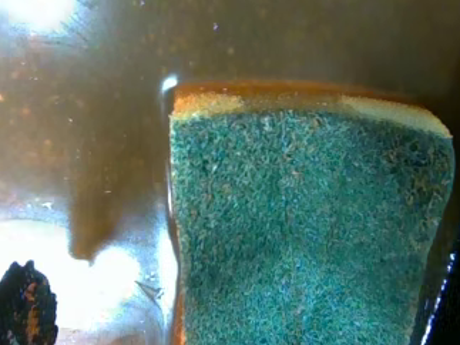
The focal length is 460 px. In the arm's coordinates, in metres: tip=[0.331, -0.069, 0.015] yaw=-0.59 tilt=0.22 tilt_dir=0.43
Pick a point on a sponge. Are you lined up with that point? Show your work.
Sponge: at (312, 164)
Where the gripper would land: (273, 273)
Gap right in the picture: about 0.008 m
Gap up in the picture: about 0.026 m
Picture right, in the arm's axes = (cos(yaw), sin(yaw)) = (cos(-0.59), sin(-0.59)) = (0.831, -0.556)
Picture up, in the arm's axes = (-sin(yaw), cos(yaw)) = (0.556, 0.831)
Move = gap right * picture right + gap up * picture up = 0.008 * (0.831, -0.556) + 0.026 * (0.556, 0.831) = (0.021, 0.017) m
New position = tip + move = (0.331, -0.069) + (0.021, 0.017) = (0.352, -0.052) m
Distance to move = sqrt(0.021^2 + 0.017^2) = 0.027 m
Lined up (within 0.02 m)? 0.027 >= 0.02, so no
